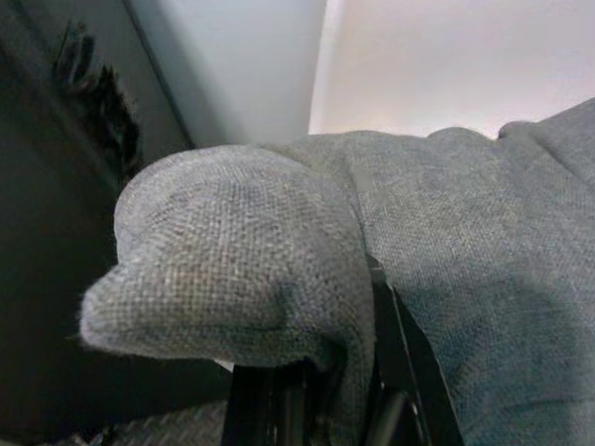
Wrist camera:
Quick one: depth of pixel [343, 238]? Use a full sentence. The z-distance from the camera to pixel [343, 238] is 70 mm.
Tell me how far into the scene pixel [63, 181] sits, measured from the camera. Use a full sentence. Along the camera's viewing axis, pixel [63, 181] is 289 mm out.
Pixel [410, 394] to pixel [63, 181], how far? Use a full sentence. As the crow flies, pixel [410, 394] to pixel [63, 181] is 298 mm.
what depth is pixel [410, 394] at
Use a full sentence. Pixel [410, 394] is at a depth of 63 mm.
